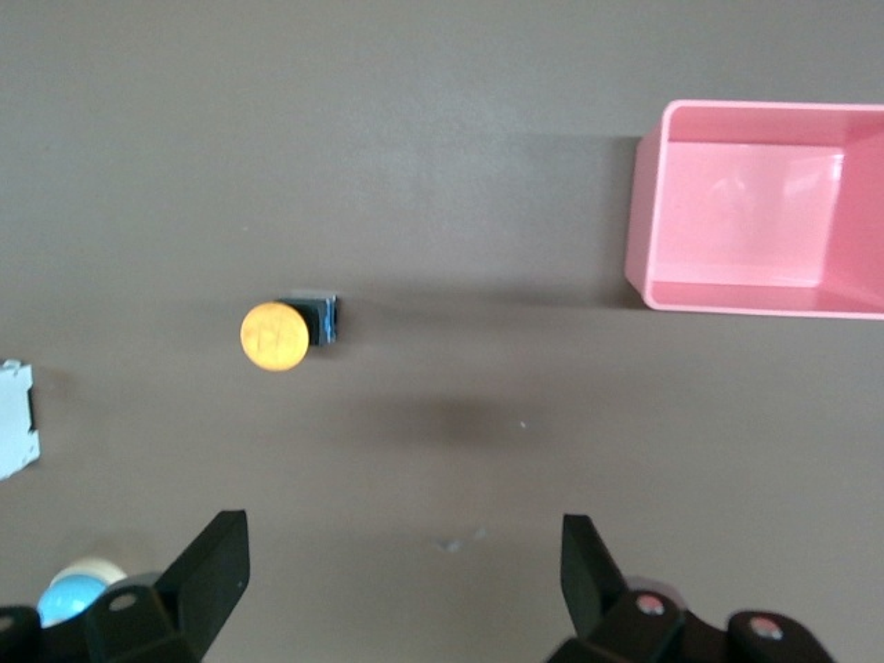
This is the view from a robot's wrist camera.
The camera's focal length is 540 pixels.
gripper lateral delta to the orange-yellow round-capped button: 8.4cm to the left
forward reach from the gripper tips to the orange-yellow round-capped button: 14.2cm
